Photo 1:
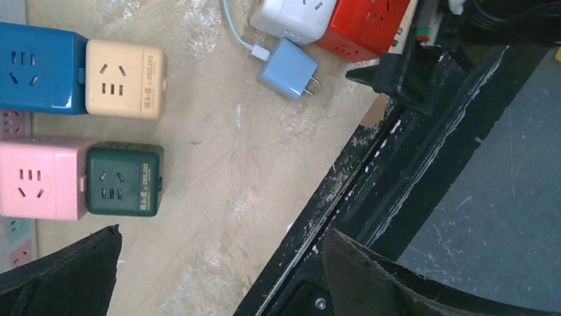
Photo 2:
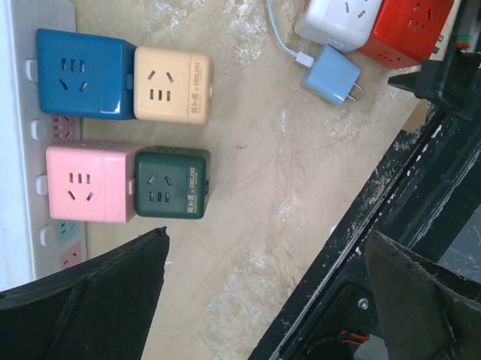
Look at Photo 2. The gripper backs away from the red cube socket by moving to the left.
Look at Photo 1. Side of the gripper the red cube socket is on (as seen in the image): right
